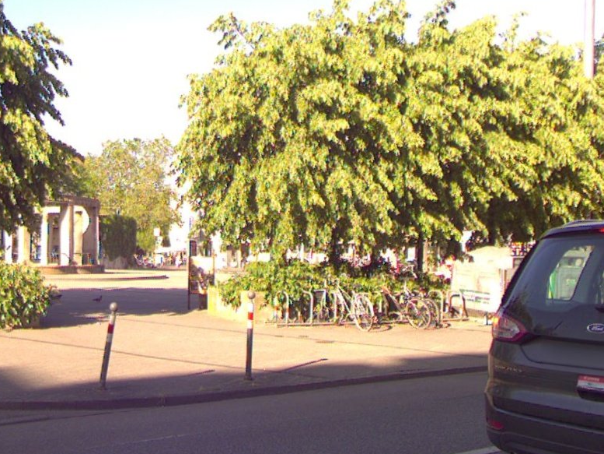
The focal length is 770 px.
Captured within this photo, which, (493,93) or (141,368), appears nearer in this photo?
(141,368)

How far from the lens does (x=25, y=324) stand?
43.7 feet

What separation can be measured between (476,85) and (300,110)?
17.0 feet

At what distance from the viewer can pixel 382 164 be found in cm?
1736

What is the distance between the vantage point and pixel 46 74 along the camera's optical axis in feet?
46.6

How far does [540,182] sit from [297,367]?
1204cm

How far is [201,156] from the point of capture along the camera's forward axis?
16.9 m

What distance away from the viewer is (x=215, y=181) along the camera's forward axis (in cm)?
1718

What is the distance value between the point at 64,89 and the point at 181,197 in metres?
3.99

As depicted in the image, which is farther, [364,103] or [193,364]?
[364,103]

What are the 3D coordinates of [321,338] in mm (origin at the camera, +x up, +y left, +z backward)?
(-1819, -288, -13280)

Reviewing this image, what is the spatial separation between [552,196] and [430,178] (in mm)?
3280

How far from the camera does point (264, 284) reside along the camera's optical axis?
16255 mm

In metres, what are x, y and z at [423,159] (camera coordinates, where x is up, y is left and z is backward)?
(1.34, -2.40, -16.70)

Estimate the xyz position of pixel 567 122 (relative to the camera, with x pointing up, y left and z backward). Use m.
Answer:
(2.39, -6.16, -20.05)

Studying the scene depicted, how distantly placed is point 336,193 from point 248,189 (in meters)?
2.14

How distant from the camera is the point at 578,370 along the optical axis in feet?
14.6

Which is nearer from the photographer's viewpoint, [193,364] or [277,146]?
[193,364]

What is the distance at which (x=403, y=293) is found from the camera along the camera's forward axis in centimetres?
1674

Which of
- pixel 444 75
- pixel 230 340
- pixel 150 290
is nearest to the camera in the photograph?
pixel 230 340

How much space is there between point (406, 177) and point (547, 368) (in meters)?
12.5

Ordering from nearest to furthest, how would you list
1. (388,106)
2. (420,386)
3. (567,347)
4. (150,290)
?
(567,347) → (420,386) → (388,106) → (150,290)

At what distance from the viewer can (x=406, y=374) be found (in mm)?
10452
